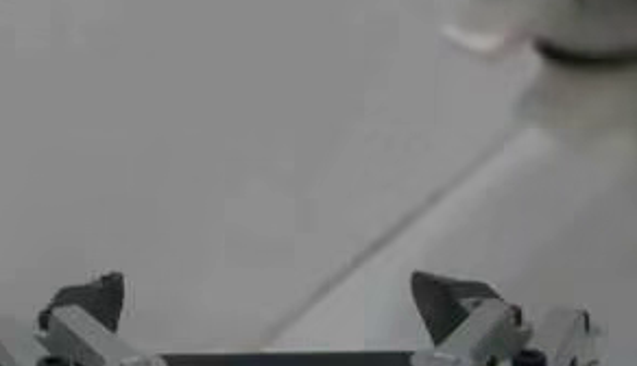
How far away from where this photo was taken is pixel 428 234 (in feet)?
2.207

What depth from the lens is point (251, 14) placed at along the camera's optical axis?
0.653 metres

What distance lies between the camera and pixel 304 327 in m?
0.703

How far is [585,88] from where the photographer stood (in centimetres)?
35.6

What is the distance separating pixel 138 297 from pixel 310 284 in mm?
172

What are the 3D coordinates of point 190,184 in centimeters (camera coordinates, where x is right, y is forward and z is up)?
(-12.5, 69.0, -0.1)

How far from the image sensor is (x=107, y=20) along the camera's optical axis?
0.638 metres

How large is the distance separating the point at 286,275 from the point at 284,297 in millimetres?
23

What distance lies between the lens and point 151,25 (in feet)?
2.115

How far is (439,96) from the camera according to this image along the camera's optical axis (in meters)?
0.696

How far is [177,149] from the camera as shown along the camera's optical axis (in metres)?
0.679

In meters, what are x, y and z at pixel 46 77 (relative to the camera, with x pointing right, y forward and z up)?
(-0.255, 0.645, 0.098)

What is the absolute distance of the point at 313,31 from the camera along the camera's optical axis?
66.5 cm

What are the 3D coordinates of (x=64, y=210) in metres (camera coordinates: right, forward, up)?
(-0.248, 0.681, -0.027)

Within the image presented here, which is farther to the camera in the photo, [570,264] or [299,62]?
[299,62]

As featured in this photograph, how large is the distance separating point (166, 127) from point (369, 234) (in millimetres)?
224

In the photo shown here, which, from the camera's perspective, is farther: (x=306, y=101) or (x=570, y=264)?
(x=306, y=101)

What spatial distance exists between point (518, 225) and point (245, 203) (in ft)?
0.830

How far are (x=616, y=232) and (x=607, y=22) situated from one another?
0.216 m

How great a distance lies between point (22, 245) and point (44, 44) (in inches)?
7.85
